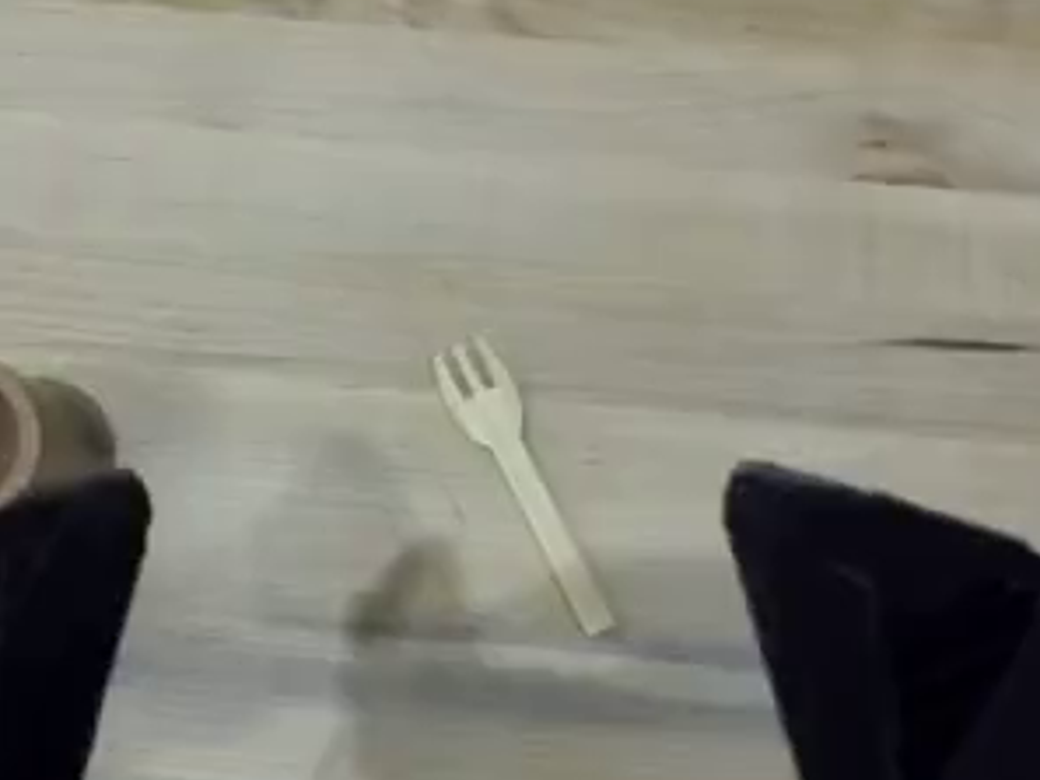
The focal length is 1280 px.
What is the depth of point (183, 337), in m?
0.47
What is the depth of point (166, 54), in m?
0.48
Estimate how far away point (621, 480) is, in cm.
45.3
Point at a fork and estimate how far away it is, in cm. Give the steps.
Position in the image: (467, 369)
Edges: (452, 346), (604, 598)
Apparent span = sqrt((604 - 452)^2 + (598 - 346)^2) = 294 px
Physical span ≈ 10.4 cm
Depth = focal length * physical span / apparent span = 1280 * 10.4 / 294 = 45.3 cm
